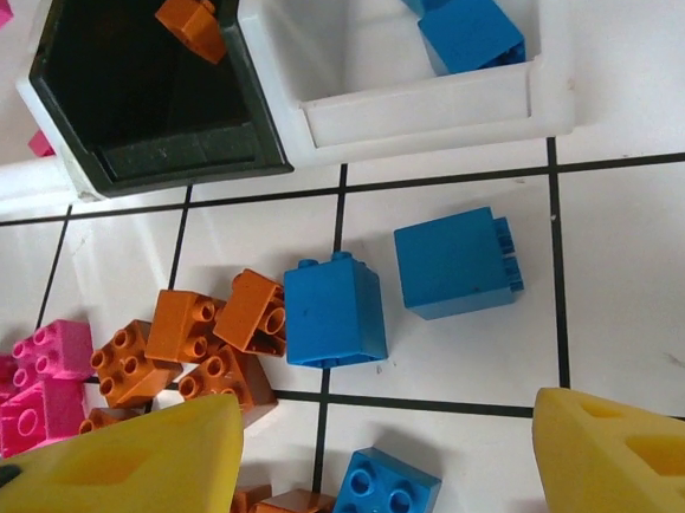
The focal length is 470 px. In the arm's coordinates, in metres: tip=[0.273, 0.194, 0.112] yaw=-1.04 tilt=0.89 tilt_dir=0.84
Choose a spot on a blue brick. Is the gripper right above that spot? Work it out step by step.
Blue brick: at (383, 491)
Going straight down, the gripper lands at: (477, 420)
Error right in the picture ~ -0.032 m
Error up in the picture ~ -0.023 m
Picture right, in the arm's axes = (cos(yaw), sin(yaw)) = (cos(-1.04), sin(-1.04)) = (0.506, -0.862)
Picture up, in the arm's axes = (-sin(yaw), cos(yaw)) = (0.862, 0.506)
Move = error right * picture right + error up * picture up = -0.032 * (0.506, -0.862) + (-0.023) * (0.862, 0.506) = (-0.036, 0.016) m
New position = tip + move = (0.273, 0.194) + (-0.036, 0.016) = (0.237, 0.210) m
Length of the move = sqrt((-0.036)**2 + 0.016**2) = 0.039 m
Lined up (within 0.02 m)? 0.039 >= 0.02, so no
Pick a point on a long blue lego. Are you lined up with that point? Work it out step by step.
Long blue lego: at (467, 33)
Going straight down, the gripper lands at: (477, 420)
Error right in the picture ~ 0.019 m, after correcting for the viewing angle (in raw pixels, the point is left of the landing spot)
Error up in the picture ~ 0.152 m
Picture right, in the arm's axes = (cos(yaw), sin(yaw)) = (cos(-1.04), sin(-1.04)) = (0.506, -0.862)
Picture up, in the arm's axes = (-sin(yaw), cos(yaw)) = (0.862, 0.506)
Move = error right * picture right + error up * picture up = 0.019 * (0.506, -0.862) + 0.152 * (0.862, 0.506) = (0.141, 0.061) m
New position = tip + move = (0.273, 0.194) + (0.141, 0.061) = (0.414, 0.255) m
Length of the move = sqrt(0.141**2 + 0.061**2) = 0.154 m
Lined up (within 0.02 m)? 0.154 >= 0.02, so no
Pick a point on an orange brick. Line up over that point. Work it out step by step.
Orange brick: at (131, 378)
Going straight down, the gripper lands at: (477, 420)
Error right in the picture ~ -0.159 m
Error up in the picture ~ 0.021 m
Picture right, in the arm's axes = (cos(yaw), sin(yaw)) = (cos(-1.04), sin(-1.04)) = (0.506, -0.862)
Picture up, in the arm's axes = (-sin(yaw), cos(yaw)) = (0.862, 0.506)
Move = error right * picture right + error up * picture up = -0.159 * (0.506, -0.862) + 0.021 * (0.862, 0.506) = (-0.062, 0.148) m
New position = tip + move = (0.273, 0.194) + (-0.062, 0.148) = (0.211, 0.342) m
Length of the move = sqrt((-0.062)**2 + 0.148**2) = 0.160 m
Already lined up (within 0.02 m)? 0.160 >= 0.02, so no
